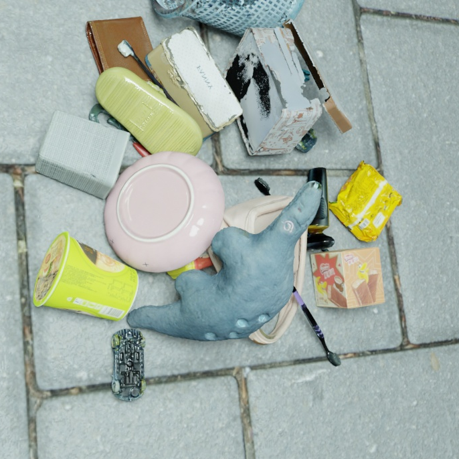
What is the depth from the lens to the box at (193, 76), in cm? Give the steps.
Edge pixels: (166, 38), (221, 130)
Real span across the line of sight ≈ 17.5 cm
Span in the image = √((221 - 166)² + (130 - 38)²) = 107 px
Focal length ≈ 610 px
Distance = focal length · real span / span in the image = 610 · 17.5 / 107 = 99.8 cm
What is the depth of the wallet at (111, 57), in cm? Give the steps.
Edge pixels: (90, 48), (152, 48)
Real span across the line of sight ≈ 10.1 cm
Span in the image = 152 - 90 = 62 px
Distance = focal length · real span / span in the image = 610 · 10.1 / 62 = 99.4 cm
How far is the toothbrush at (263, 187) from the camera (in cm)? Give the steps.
Edge pixels: (260, 177), (320, 250)
Real span across the line of sight ≈ 16.6 cm
Span in the image = √((320 - 260)² + (250 - 177)²) = 94 px
Distance = focal length · real span / span in the image = 610 · 16.6 / 94 = 107.7 cm
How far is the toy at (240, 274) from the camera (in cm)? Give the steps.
Edge pixels: (161, 333), (318, 184)
Real span across the line of sight ≈ 30.1 cm
Span in the image = √((318 - 161)² + (333 - 184)²) = 216 px
Distance = focal length · real span / span in the image = 610 · 30.1 / 216 = 85.0 cm
